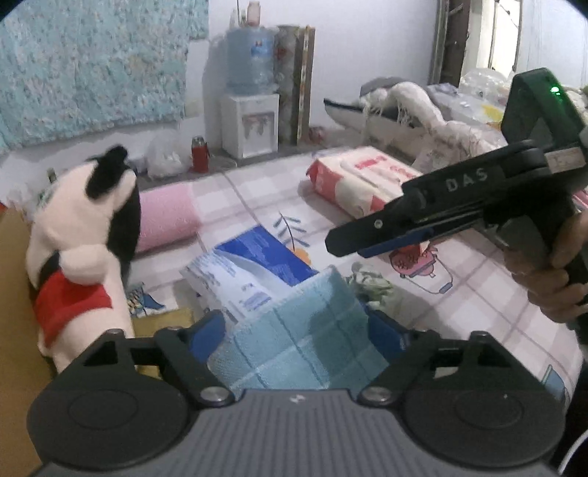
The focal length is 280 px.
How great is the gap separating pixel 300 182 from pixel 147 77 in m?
1.28

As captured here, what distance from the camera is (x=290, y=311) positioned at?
14.5 cm

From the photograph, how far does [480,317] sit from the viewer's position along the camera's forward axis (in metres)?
0.20

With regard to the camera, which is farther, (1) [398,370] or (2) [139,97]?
(2) [139,97]

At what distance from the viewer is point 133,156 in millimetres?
1272

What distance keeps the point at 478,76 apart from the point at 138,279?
75.2cm

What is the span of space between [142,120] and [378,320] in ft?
5.01

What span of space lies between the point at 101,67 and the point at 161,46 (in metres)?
0.33

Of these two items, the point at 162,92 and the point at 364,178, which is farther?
the point at 162,92

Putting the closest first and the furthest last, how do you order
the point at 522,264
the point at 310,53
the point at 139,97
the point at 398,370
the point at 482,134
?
1. the point at 398,370
2. the point at 522,264
3. the point at 482,134
4. the point at 139,97
5. the point at 310,53

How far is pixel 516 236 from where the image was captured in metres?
0.12

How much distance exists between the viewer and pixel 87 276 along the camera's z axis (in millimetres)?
125

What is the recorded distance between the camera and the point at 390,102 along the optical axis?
14.98 inches

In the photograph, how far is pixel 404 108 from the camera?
0.35m

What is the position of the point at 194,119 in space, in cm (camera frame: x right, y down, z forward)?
(-57.2, -73.2, 134.4)

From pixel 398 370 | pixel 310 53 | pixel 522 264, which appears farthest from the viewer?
pixel 310 53

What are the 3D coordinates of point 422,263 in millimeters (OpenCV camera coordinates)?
(128, 14, 257)

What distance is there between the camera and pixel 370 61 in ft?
5.18

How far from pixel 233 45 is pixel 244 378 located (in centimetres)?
148.1

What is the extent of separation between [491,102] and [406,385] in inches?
24.21

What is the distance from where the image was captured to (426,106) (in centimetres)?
32.2

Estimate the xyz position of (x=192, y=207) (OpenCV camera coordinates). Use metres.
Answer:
(-0.109, -0.044, 0.273)

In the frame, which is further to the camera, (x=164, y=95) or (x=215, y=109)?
(x=215, y=109)
